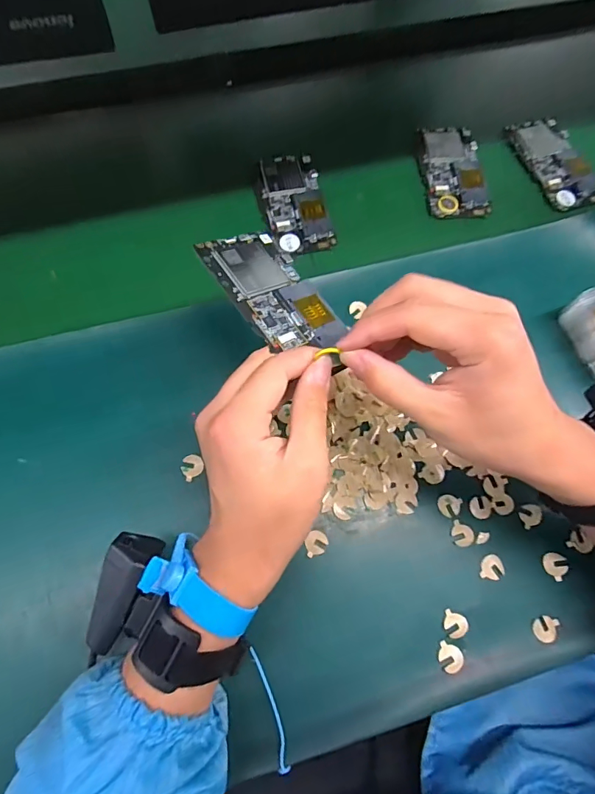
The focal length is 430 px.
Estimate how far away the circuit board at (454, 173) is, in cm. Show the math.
Endpoints: (441, 128), (461, 217)
Physical size: about 9.9 cm
Apparent size = sqrt((461 - 441)^2 + (217 - 128)^2) = 91 px
Distance from the camera = focal length * physical size / apparent size = 430 * 9.9 / 91 = 46.8 cm
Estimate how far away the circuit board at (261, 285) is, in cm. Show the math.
Endpoints: (229, 238), (322, 348)
Physical size: about 10.0 cm
Apparent size = sqrt((322 - 229)^2 + (348 - 238)^2) = 144 px
Distance from the camera = focal length * physical size / apparent size = 430 * 10.0 / 144 = 29.9 cm
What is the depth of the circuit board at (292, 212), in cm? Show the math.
Endpoints: (278, 156), (306, 254)
Physical size: about 10.6 cm
Apparent size = sqrt((306 - 278)^2 + (254 - 156)^2) = 102 px
Distance from the camera = focal length * physical size / apparent size = 430 * 10.6 / 102 = 44.7 cm
